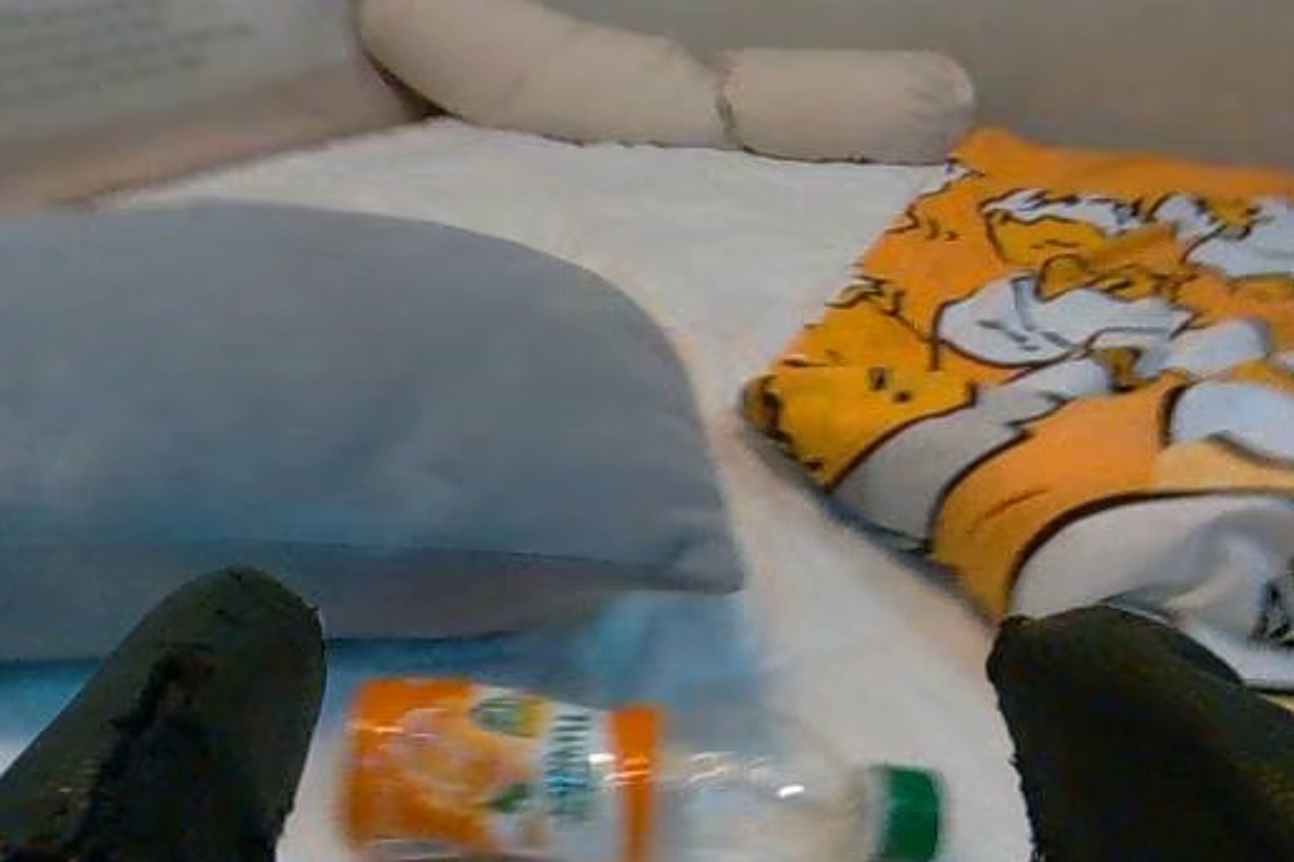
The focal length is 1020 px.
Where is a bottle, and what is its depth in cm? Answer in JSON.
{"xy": [486, 775], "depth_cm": 28.4}
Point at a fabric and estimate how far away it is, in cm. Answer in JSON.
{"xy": [1099, 375], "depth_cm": 55.0}
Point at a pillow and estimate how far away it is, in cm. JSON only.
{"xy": [48, 418], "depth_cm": 30.7}
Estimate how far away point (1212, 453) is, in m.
0.352
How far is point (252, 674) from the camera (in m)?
0.083
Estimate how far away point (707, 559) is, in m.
0.311
